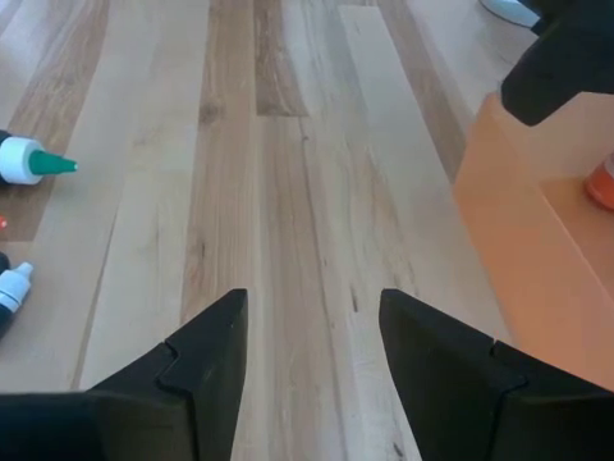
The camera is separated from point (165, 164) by 11 in.
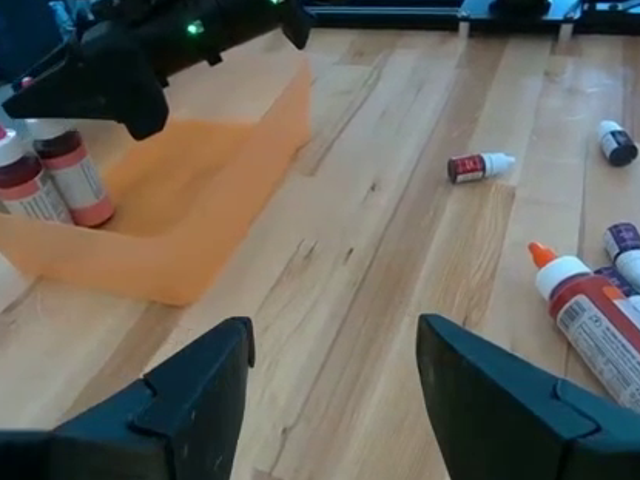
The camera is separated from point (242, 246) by 14 in.
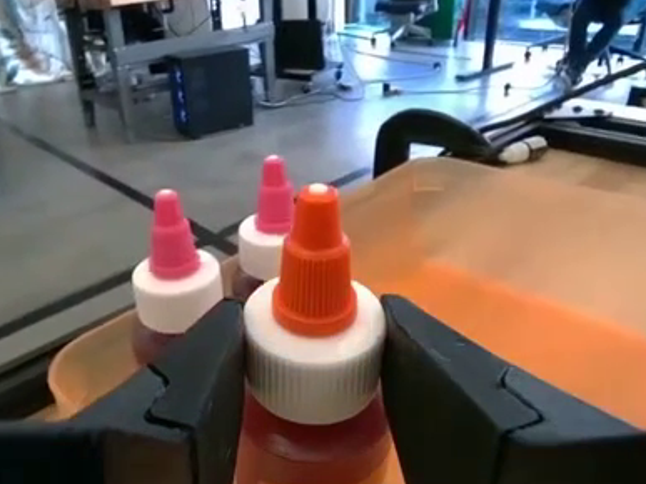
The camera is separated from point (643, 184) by 18 in.
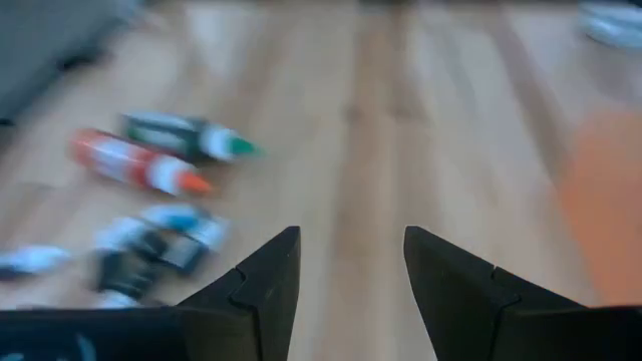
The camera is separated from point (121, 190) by 11 in.
